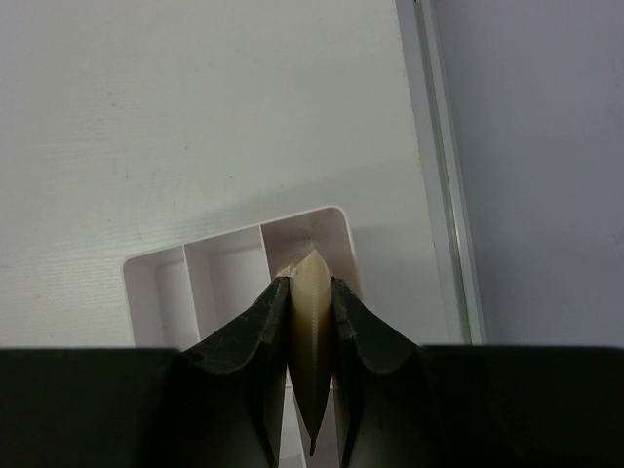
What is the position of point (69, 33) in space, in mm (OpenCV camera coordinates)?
(-213, -177, 338)

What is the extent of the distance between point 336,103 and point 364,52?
5.9cm

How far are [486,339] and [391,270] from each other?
0.124 m

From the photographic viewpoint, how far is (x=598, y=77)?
246 mm

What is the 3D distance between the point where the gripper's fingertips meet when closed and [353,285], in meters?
0.072

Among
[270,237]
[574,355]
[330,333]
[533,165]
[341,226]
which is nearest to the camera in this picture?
[574,355]

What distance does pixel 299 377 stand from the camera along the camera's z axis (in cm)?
11.4

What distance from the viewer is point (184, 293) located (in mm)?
322

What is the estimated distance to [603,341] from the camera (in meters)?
0.264

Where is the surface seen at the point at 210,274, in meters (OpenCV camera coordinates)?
(-0.082, 0.035, 0.321)

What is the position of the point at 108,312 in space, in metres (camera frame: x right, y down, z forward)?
(-0.166, 0.067, 0.317)

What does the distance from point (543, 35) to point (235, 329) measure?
32.3cm

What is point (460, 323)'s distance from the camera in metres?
0.364

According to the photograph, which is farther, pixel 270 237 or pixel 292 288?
pixel 270 237

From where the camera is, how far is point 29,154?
1.064 feet

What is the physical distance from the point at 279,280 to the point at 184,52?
293mm

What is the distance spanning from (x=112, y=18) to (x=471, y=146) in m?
0.357

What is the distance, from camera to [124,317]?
318 mm

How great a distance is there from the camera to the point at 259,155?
0.343m

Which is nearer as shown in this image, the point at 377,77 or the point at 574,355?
the point at 574,355

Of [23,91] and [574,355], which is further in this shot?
[23,91]

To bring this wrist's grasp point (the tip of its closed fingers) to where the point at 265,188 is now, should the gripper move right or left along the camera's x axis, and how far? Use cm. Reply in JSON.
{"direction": "left", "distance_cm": 3.8}

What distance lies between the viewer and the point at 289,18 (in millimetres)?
359

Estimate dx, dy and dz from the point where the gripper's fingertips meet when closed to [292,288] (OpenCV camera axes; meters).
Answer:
(-0.006, -0.002, -0.021)

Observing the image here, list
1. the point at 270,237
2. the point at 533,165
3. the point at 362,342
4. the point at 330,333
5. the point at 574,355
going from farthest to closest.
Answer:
the point at 533,165 > the point at 270,237 > the point at 330,333 > the point at 362,342 > the point at 574,355

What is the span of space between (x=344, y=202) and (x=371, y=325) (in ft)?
0.845

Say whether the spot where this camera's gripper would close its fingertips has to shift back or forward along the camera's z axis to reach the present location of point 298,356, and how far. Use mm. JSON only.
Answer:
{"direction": "back", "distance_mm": 33}
